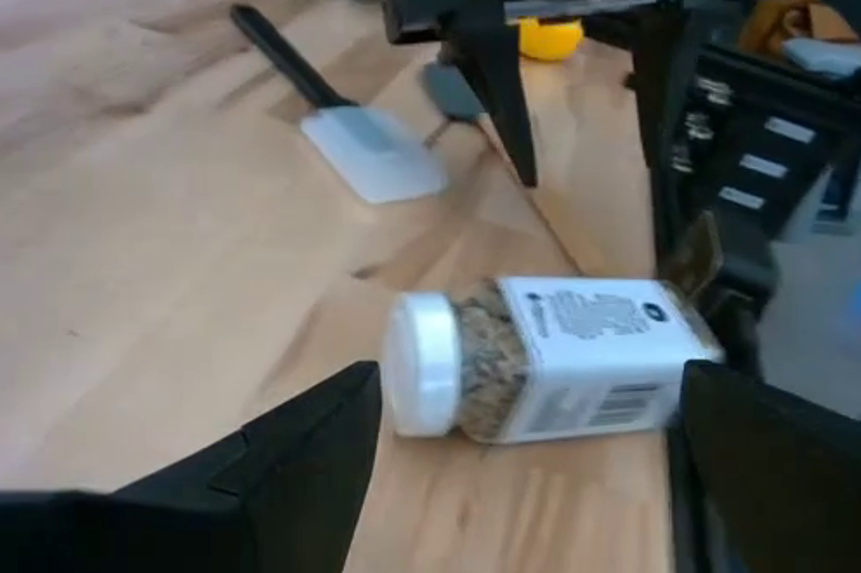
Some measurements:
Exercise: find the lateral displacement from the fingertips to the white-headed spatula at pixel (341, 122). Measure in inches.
Close to 3.1 in left.

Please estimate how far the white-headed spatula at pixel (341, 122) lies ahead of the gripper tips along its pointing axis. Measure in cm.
22.4 cm along the approach axis.

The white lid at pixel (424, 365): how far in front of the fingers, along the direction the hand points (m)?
0.047 m ahead.

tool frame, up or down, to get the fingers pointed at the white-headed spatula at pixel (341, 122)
Move up.

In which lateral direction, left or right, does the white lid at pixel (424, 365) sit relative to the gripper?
Confirmed: left.

